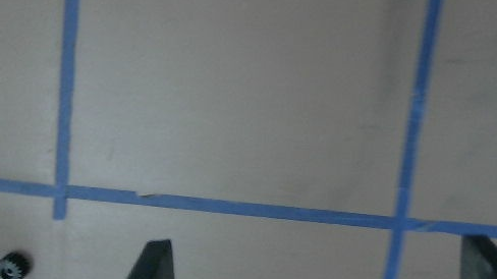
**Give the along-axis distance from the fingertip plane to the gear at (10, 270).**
7.8 in

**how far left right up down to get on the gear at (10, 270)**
left by 8.8 in, then down by 4.6 in

